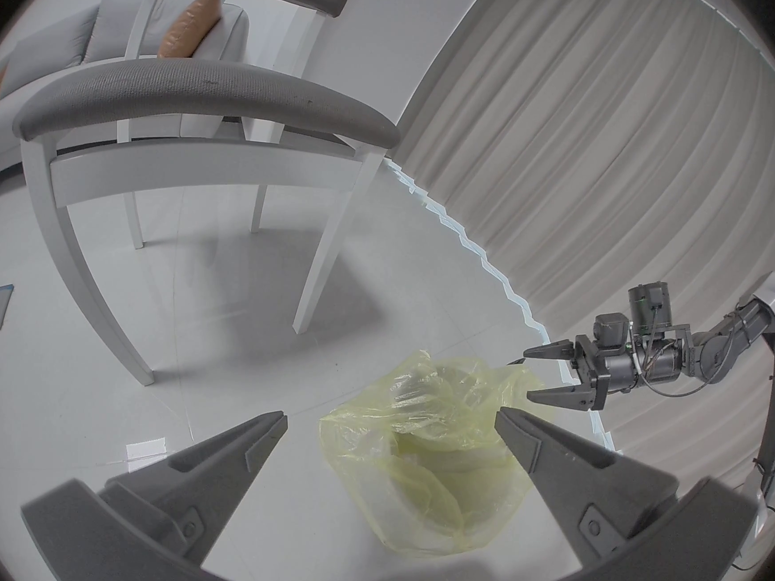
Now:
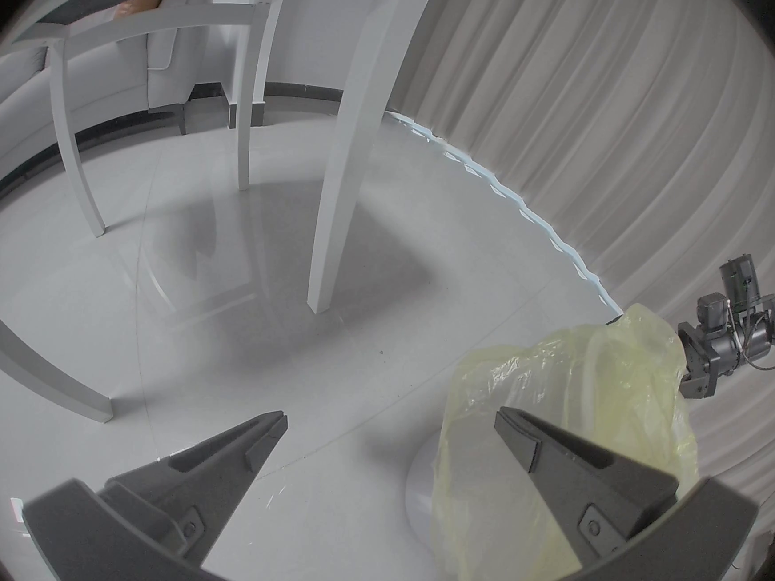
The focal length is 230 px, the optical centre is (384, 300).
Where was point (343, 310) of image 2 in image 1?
[315, 334]
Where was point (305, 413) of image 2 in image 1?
[283, 394]
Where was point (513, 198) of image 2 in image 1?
[476, 251]
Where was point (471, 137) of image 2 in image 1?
[450, 190]
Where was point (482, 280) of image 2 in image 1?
[423, 322]
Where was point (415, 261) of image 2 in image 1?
[372, 304]
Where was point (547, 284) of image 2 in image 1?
[485, 329]
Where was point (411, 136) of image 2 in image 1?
[396, 184]
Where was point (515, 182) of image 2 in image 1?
[481, 237]
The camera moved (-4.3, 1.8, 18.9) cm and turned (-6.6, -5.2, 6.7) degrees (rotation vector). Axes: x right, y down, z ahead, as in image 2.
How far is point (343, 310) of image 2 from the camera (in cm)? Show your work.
Same point in image 1: (315, 334)
Lens distortion: small
Without the rotation = (315, 334) rotated by (6.6, 5.2, -6.7) degrees = (341, 313)
Disparity in y = 313 − 310 = 3 px, too small to triangulate
Depth ≈ 35.5 cm
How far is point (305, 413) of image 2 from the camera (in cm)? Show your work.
Same point in image 1: (283, 394)
Lens distortion: too large to triangulate
Depth ≈ 25.2 cm
